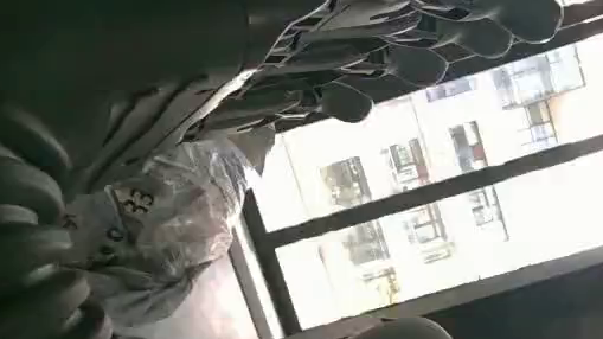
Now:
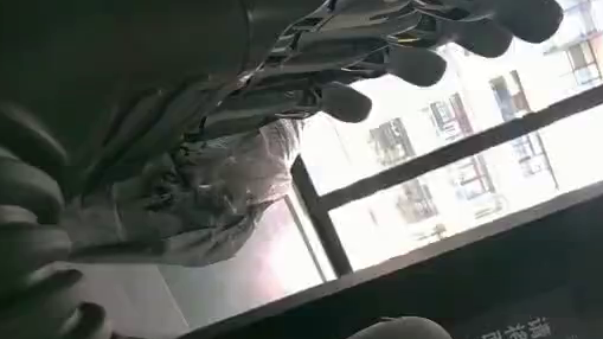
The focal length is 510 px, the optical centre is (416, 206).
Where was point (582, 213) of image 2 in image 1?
[498, 304]
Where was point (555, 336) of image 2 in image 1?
out of view
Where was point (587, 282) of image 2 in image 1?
out of view
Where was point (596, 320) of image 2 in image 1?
out of view
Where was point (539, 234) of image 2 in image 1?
[457, 320]
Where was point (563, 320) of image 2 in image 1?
out of view
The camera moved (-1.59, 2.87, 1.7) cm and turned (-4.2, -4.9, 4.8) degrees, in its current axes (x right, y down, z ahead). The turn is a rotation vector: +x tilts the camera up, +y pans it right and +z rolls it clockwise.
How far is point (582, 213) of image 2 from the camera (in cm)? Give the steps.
Match in image 1: (498, 304)
Lens distortion: small
Corrected for the turn = (498, 304) rotated by (4.2, 4.9, -4.8) degrees = (549, 258)
Disparity in y = 258 − 213 = 45 px
Pixels from centre = 258 − 206 = 52 px
Depth = (focal length × move down − pixels from centre × move ahead) ÷ disparity = (510 × 2.87 − 52 × 1.7) ÷ 45 = (1463.7 − 88.4) ÷ 45 = 1375.3 ÷ 45 = 30.6 cm
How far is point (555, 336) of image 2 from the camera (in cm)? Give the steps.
Match in image 1: out of view, so can't triangulate
Depth ≈ 32.3 cm
